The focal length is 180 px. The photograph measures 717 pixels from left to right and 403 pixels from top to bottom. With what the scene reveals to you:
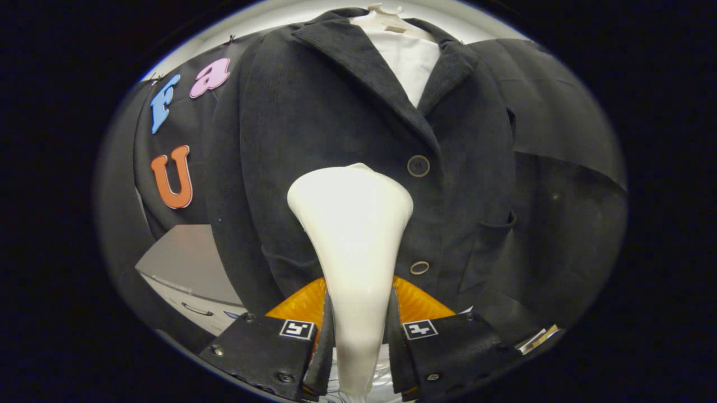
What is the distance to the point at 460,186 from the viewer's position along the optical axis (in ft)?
0.563

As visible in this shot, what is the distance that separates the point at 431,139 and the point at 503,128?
0.465 feet

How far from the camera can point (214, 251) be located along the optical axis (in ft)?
0.772

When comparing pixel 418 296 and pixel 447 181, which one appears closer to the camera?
pixel 418 296

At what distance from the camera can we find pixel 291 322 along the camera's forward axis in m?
0.062

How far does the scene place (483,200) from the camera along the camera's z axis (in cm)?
17.8

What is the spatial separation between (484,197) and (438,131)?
102 mm

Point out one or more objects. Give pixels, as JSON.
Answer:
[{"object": "white hanger", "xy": [386, 20]}, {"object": "white steamer", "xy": [353, 235]}, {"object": "hanging jacket", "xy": [347, 111]}]

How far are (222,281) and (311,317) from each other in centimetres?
26.6

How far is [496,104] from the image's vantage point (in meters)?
0.153

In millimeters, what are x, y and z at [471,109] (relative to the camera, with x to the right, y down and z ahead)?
(124, -124, 152)

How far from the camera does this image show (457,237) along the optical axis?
183 millimetres

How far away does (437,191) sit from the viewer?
157 mm

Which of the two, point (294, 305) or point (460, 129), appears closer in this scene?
point (294, 305)

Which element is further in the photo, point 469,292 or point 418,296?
point 469,292

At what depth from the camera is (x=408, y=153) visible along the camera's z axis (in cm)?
14.4

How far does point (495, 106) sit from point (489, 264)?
26.2cm

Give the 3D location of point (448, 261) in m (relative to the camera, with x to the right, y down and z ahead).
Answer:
(0.102, 0.079, 0.189)
